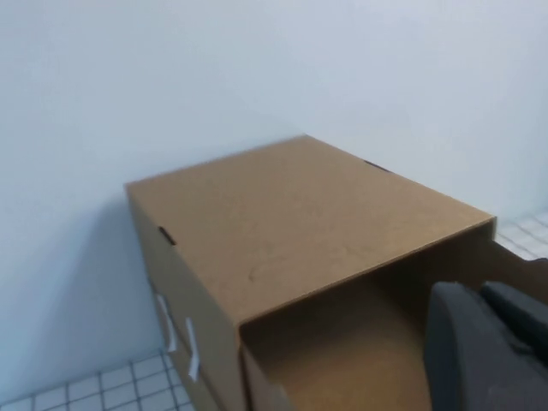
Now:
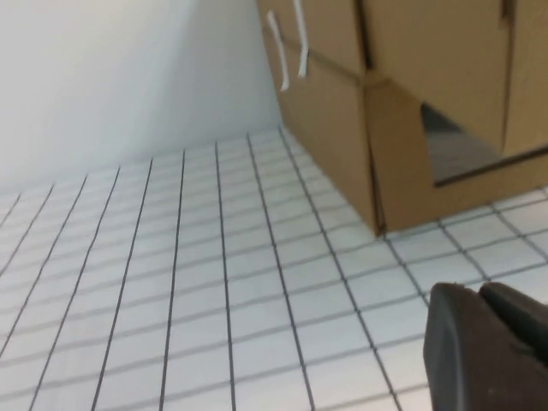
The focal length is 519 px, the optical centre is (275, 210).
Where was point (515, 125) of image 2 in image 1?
out of view
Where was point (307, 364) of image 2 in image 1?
out of view
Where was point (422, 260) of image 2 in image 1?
out of view
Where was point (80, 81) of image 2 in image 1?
out of view
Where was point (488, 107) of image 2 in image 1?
out of view
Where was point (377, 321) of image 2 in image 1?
out of view
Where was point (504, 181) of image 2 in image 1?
out of view
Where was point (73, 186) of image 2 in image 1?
out of view
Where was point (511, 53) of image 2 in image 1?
out of view
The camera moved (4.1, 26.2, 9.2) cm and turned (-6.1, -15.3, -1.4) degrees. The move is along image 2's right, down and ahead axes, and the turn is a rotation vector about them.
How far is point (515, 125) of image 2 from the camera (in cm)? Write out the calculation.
In image 1: out of view, so can't triangulate
Estimated depth ≈ 24.2 cm
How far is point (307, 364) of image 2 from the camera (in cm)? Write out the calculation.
In image 1: out of view, so can't triangulate
Estimated depth ≈ 35.0 cm
